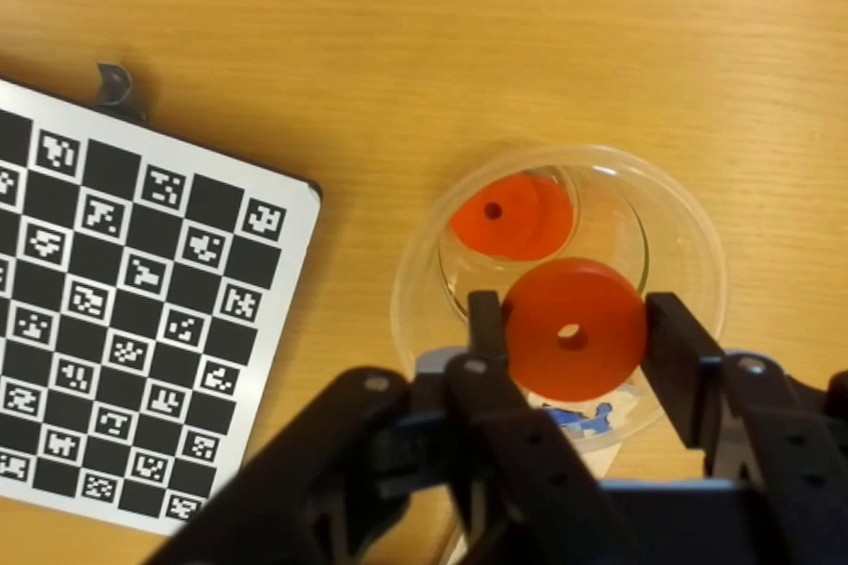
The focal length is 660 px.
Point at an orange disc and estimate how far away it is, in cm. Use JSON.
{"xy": [574, 309], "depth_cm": 16.5}
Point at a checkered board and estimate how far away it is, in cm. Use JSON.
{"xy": [88, 245], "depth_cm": 26.8}
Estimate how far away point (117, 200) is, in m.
0.261
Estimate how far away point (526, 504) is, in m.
0.083
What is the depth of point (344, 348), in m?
0.308
